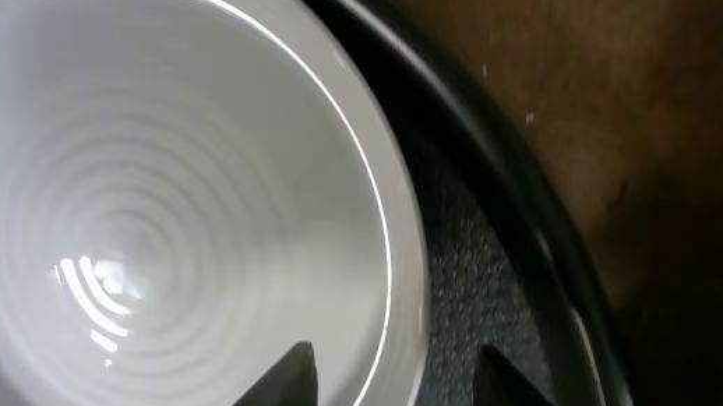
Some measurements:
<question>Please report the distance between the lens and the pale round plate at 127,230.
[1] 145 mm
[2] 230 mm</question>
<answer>1</answer>
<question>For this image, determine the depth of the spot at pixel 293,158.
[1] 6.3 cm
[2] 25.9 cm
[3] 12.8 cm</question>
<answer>3</answer>
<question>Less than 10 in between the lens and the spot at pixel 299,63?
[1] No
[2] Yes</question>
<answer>2</answer>
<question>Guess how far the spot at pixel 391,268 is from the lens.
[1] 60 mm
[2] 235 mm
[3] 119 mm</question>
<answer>3</answer>
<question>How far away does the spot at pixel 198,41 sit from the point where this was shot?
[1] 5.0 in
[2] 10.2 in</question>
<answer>1</answer>
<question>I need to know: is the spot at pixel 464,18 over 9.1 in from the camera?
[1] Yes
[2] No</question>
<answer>2</answer>
